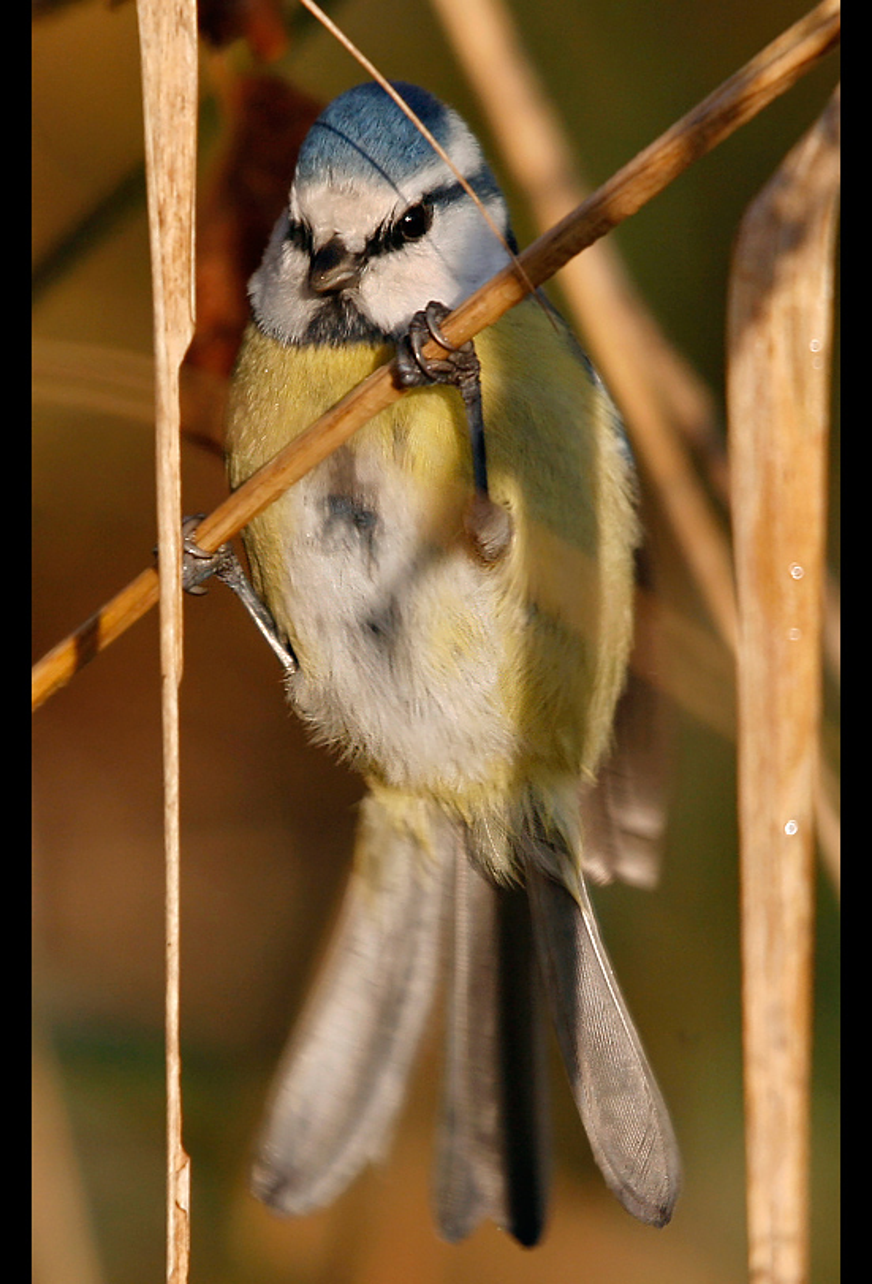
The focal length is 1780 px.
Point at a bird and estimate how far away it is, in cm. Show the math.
Location: (448, 675)
Edges: (393, 89), (504, 1229)
Span in pixels = √((504 - 393)² + (1229 - 89)²) = 1145 px
Actual span ≈ 11.2 cm
Distance = focal length · actual span / span in pixels = 1780 · 11.2 / 1145 = 17.4 cm
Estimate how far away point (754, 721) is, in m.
0.139
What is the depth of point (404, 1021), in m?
0.186
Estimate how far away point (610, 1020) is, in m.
0.170
